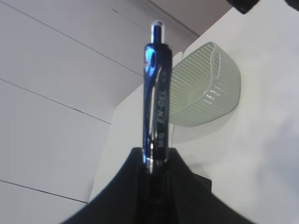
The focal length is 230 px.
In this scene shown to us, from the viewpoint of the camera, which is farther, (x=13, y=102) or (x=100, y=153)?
(x=100, y=153)

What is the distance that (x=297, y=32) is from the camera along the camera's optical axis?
0.417 metres

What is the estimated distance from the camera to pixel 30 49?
3.582ft

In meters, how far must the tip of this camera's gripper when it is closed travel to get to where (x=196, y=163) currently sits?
0.411

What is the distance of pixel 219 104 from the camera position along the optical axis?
46.0 centimetres

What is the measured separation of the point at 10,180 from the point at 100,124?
1.433 feet

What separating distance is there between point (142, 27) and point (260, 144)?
1302 millimetres

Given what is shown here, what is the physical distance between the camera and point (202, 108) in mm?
465

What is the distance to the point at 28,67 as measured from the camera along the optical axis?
1.059 meters

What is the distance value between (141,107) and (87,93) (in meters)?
0.376

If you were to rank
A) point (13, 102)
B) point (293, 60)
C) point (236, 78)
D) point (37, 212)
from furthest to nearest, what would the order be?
point (13, 102), point (37, 212), point (236, 78), point (293, 60)

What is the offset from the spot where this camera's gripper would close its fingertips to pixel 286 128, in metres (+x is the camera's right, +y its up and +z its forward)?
(0.211, -0.007, 0.243)

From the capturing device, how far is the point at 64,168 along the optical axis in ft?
3.254

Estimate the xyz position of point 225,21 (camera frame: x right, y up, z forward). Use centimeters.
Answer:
(21.1, 22.9, 64.2)

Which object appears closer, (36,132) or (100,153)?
(36,132)

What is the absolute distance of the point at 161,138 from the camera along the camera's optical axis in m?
0.092

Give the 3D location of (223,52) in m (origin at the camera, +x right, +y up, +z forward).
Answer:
(0.154, 0.109, 0.482)

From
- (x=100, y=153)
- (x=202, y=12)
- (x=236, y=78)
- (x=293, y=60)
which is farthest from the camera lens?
(x=202, y=12)

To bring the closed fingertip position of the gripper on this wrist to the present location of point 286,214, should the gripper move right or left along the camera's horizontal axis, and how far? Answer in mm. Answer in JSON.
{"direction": "right", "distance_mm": 182}

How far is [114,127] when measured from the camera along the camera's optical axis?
1.107m

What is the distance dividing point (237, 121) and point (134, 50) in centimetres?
106.7

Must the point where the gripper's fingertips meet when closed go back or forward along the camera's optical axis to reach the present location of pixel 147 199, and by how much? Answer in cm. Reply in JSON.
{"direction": "back", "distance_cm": 2.7}

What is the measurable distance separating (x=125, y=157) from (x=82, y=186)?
298 millimetres

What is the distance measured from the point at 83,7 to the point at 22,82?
589mm

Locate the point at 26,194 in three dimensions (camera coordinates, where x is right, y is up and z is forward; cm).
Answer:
(-47.2, -34.6, 88.8)

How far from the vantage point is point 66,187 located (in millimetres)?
971
